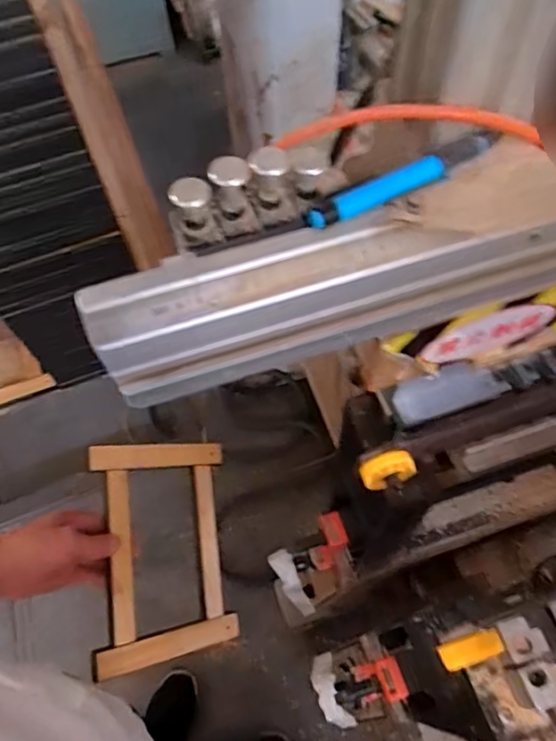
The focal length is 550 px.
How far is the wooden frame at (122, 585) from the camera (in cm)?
65.0
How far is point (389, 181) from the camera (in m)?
0.294
